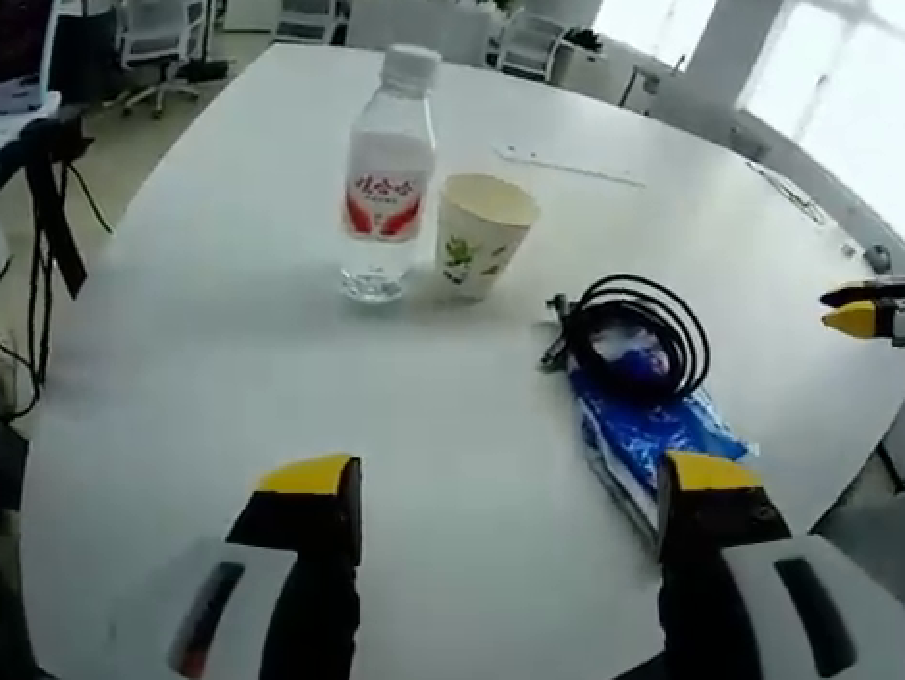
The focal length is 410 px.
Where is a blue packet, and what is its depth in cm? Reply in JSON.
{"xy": [647, 444], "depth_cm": 24.2}
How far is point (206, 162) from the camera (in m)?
0.340
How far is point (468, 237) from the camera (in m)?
0.278
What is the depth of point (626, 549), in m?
0.198
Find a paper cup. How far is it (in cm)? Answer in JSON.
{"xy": [482, 235], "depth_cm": 27.5}
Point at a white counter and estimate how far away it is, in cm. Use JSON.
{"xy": [268, 343], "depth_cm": 22.7}
